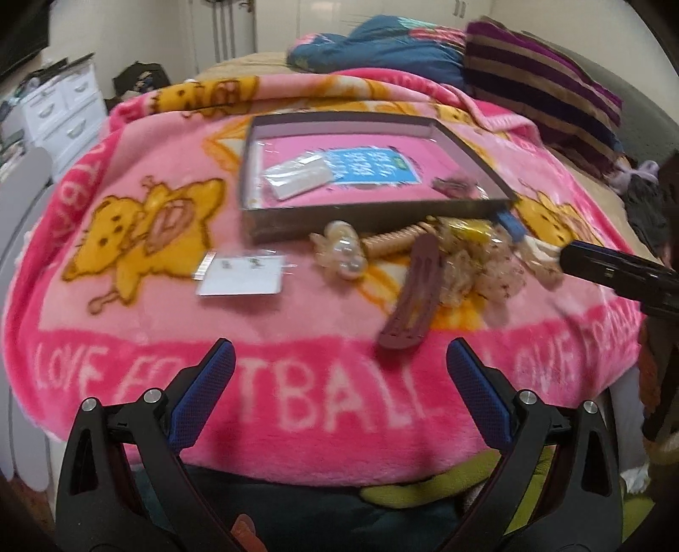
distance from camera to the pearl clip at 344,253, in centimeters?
18.5 centimeters
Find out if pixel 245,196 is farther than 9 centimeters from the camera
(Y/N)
Y
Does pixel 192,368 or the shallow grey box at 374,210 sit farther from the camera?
the shallow grey box at 374,210
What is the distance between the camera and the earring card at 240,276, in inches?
7.3 inches
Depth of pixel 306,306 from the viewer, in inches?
7.5 inches
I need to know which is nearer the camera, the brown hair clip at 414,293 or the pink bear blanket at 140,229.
the brown hair clip
